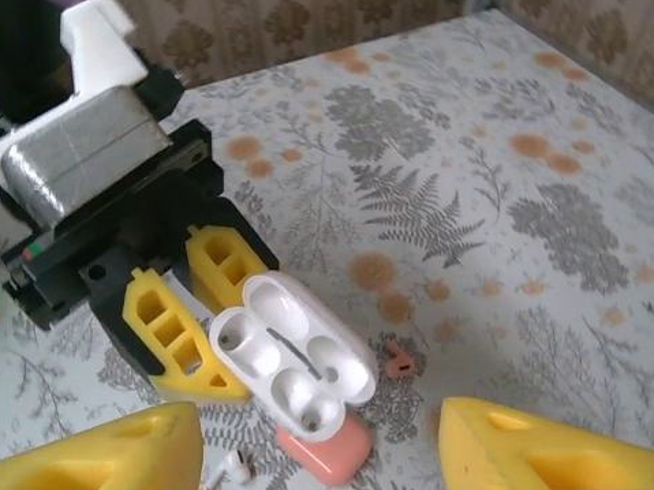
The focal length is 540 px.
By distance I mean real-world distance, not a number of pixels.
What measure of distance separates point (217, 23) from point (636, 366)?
0.613 m

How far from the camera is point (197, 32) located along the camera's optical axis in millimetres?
691

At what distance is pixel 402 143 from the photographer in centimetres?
57.5

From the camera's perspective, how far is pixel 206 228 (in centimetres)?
21.0

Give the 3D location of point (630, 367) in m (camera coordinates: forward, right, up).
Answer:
(0.396, 0.222, -0.090)

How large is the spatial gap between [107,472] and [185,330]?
13.3cm

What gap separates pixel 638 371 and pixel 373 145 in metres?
0.322

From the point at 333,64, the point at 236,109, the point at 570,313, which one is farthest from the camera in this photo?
the point at 333,64

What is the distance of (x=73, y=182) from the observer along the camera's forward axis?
0.146 meters

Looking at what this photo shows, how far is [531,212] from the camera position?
0.502 meters

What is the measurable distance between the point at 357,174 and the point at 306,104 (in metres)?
0.137

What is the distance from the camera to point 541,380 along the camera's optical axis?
393 millimetres

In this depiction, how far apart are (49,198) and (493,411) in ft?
0.409

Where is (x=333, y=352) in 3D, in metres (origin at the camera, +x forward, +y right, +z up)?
(0.193, 0.002, -0.038)

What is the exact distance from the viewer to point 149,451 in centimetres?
7.3

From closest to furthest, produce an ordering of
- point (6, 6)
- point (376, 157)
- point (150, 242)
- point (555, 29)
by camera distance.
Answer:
point (6, 6)
point (150, 242)
point (376, 157)
point (555, 29)

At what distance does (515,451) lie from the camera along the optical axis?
72 millimetres

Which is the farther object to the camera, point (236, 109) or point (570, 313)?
point (236, 109)

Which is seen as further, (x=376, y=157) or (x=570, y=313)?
(x=376, y=157)

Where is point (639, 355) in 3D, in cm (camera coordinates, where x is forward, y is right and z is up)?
(40.3, 23.2, -8.2)

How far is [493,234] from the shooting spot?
1.593ft

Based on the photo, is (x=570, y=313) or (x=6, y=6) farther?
(x=570, y=313)

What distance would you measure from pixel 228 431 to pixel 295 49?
57.2cm
